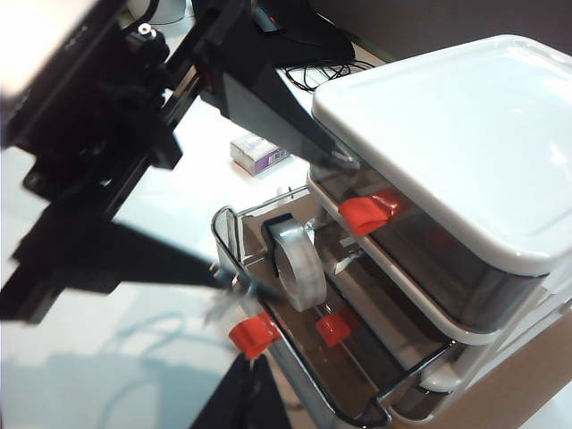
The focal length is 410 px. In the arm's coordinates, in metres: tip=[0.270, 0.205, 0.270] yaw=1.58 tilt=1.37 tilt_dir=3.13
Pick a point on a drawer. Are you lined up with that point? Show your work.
Drawer: at (447, 134)
Going straight down, the gripper lands: below the image
Error right in the image ≈ 0.074 m
Error up in the image ≈ 0.106 m
Image right, in the arm's axes = (cos(yaw), sin(yaw)) = (cos(1.58), sin(1.58)) = (-0.009, 1.000)
Image up, in the arm's axes = (-sin(yaw), cos(yaw)) = (-1.000, -0.009)
Move = error right × image right + error up × image up = 0.074 × (-0.009, 1.000) + 0.106 × (-1.000, -0.009) = (-0.107, 0.073) m
Goal = tip + move = (0.270, 0.205) + (-0.107, 0.073) = (0.163, 0.278) m
Distance to move = √((-0.107)² + 0.073²) = 0.130 m
Lined up (within 0.02 m)? 0.130 ≥ 0.02, so no
